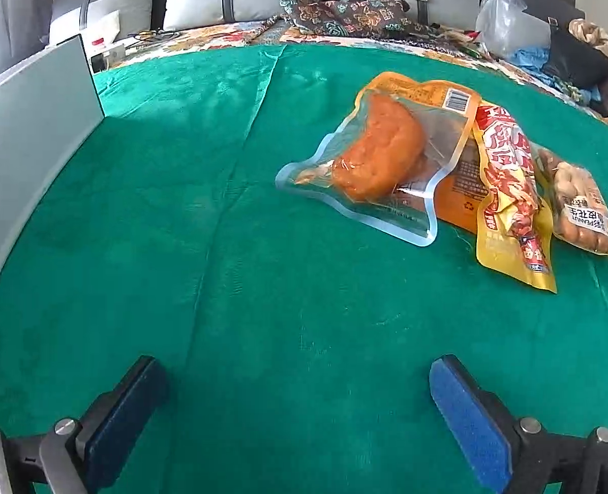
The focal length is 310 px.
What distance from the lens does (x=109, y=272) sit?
0.133m

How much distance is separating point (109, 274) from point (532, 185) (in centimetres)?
23.1

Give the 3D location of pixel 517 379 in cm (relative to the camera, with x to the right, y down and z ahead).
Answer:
(9.2, 5.5, 10.1)

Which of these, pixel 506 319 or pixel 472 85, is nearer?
pixel 506 319

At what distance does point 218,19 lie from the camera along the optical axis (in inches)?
33.67

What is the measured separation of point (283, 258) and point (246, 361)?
50 mm

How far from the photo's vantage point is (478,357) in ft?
0.359

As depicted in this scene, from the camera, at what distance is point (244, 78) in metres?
0.286

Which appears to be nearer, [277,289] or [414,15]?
[277,289]

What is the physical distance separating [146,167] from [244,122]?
3.19 inches

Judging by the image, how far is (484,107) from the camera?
0.619ft

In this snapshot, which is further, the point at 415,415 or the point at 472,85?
the point at 472,85

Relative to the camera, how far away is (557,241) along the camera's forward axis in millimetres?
152

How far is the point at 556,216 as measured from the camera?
15.2cm

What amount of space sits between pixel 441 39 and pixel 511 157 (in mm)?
820

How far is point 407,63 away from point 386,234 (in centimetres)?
32.2

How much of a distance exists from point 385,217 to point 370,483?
121 millimetres

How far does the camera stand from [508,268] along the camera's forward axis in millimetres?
127

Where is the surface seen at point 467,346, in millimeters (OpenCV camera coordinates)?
(69, 40, 113)

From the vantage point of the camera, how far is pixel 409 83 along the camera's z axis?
0.722ft

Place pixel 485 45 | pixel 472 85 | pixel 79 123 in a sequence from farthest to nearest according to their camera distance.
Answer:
pixel 485 45 > pixel 472 85 > pixel 79 123

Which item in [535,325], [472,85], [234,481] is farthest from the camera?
[472,85]

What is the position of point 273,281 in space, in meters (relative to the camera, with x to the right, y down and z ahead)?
(-0.013, 0.015, 0.132)
